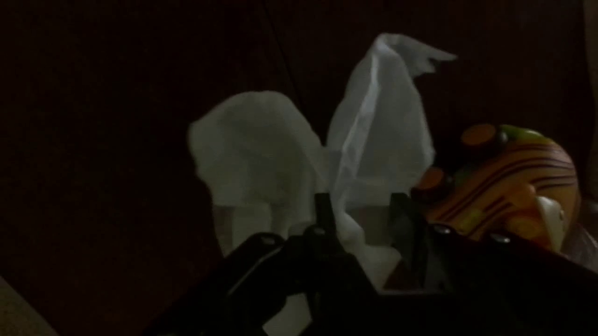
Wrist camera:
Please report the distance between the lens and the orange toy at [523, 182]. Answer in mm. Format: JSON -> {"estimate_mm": 195}
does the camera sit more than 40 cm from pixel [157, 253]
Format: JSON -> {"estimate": false}
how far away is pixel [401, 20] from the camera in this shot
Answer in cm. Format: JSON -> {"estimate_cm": 19.0}
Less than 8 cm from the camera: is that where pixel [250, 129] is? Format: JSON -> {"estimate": false}
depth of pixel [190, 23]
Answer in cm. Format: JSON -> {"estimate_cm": 15.8}
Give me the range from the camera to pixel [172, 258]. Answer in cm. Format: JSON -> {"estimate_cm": 19.8}
